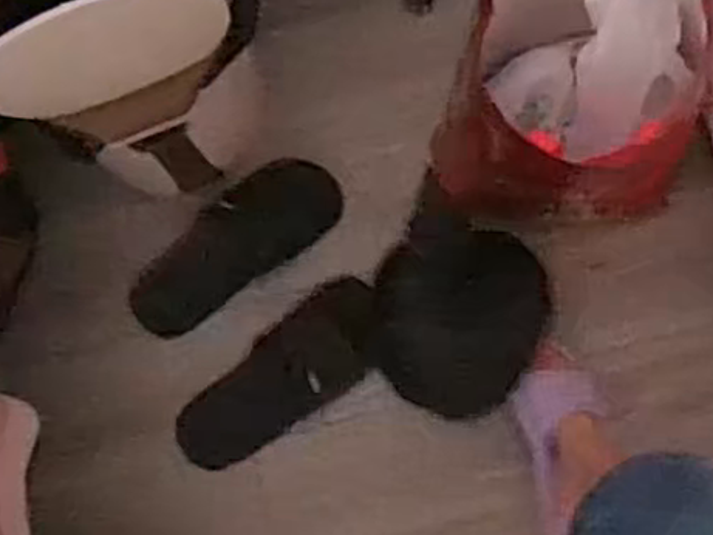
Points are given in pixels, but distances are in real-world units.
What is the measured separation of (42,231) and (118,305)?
126mm

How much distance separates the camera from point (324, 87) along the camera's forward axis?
1.33m

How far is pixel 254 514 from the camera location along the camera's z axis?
1294 mm

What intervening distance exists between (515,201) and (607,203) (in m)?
0.10

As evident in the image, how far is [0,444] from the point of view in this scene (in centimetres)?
99.0

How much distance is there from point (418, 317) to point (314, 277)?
0.629 feet

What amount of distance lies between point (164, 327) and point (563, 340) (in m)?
0.48

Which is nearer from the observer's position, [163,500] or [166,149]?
[166,149]

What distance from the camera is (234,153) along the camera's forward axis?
4.260ft

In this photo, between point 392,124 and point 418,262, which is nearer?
point 418,262

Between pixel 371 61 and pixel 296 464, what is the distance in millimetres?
500

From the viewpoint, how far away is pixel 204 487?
1.30 metres

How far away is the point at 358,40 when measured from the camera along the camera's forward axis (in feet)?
4.33

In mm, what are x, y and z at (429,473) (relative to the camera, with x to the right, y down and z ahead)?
(87, 246, 1280)

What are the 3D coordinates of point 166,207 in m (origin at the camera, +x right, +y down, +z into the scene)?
(-0.226, -0.070, 1.289)

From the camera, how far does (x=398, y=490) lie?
1284 millimetres

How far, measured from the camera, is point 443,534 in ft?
4.17

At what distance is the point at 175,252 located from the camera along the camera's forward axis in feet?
4.31

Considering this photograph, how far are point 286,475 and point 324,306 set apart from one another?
211 mm

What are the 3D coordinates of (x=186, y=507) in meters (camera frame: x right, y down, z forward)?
(-0.205, 0.290, 1.298)

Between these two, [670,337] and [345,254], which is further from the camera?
[345,254]
